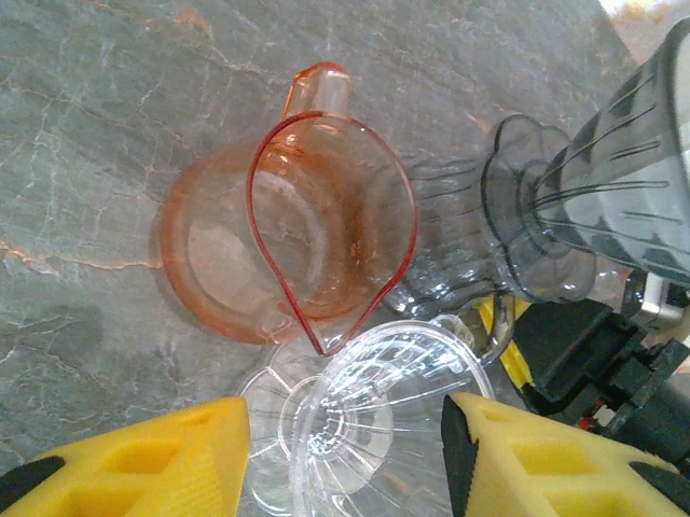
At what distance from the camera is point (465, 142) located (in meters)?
0.34

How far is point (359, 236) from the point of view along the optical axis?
0.24 metres

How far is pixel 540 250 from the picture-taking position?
0.20 metres

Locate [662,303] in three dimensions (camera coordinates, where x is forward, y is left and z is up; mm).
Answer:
(245, -188, -25)

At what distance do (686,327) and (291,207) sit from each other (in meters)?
0.23

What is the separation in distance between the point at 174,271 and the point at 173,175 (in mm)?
49

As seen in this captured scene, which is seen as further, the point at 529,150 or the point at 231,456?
the point at 529,150

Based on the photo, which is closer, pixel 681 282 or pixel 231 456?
pixel 231 456

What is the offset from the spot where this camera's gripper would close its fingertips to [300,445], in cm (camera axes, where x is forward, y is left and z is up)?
(6.1, 1.6, -3.4)

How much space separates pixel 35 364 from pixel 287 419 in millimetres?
120

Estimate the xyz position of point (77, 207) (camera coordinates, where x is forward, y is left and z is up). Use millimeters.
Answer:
(189, 118, 23)

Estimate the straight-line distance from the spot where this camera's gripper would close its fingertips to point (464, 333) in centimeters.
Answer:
12.9

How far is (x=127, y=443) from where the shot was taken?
7.1 centimetres

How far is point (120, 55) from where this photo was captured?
0.681 ft

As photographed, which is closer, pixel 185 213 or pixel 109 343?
pixel 109 343

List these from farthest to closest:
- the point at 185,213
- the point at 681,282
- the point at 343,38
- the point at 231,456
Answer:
the point at 343,38 → the point at 185,213 → the point at 681,282 → the point at 231,456

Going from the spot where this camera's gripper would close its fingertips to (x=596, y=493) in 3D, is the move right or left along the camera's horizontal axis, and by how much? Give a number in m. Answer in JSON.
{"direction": "right", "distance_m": 0.034}

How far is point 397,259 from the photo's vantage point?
0.18 m

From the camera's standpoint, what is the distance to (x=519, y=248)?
7.55 inches

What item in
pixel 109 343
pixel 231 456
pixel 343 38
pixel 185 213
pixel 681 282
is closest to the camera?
pixel 231 456

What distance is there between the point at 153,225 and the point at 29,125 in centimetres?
6.5

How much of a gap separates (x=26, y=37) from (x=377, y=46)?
0.21 m

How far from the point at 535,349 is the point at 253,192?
0.18 meters

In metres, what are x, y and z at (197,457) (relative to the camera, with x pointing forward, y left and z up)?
(0.066, 0.022, -0.031)

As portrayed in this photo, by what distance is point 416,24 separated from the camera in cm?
32.9

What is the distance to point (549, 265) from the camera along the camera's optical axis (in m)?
0.20

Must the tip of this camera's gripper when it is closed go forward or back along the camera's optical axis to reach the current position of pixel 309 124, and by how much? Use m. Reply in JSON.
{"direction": "forward", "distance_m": 0.075}
